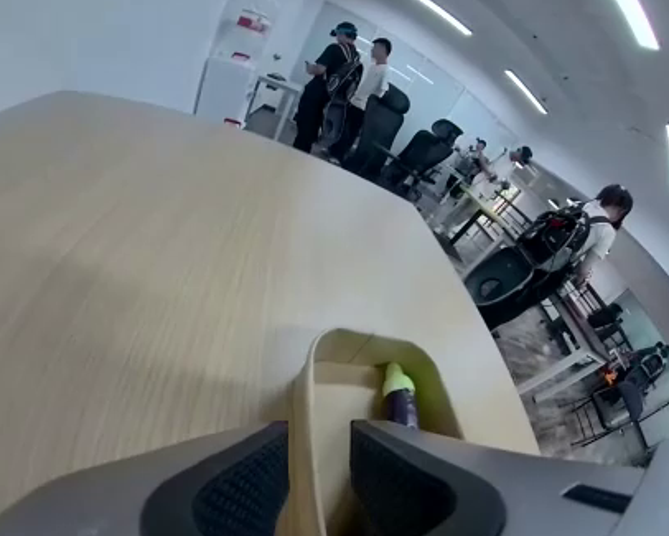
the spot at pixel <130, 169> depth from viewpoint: 25.4 centimeters
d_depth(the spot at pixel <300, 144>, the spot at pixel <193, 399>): 247.2 centimeters
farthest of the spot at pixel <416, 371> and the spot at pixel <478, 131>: the spot at pixel <478, 131>
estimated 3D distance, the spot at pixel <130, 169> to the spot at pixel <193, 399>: 30.2 centimeters
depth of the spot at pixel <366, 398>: 16.0 centimeters
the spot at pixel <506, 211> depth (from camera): 355.3 centimeters
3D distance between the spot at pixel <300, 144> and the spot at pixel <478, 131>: 434.5 centimeters
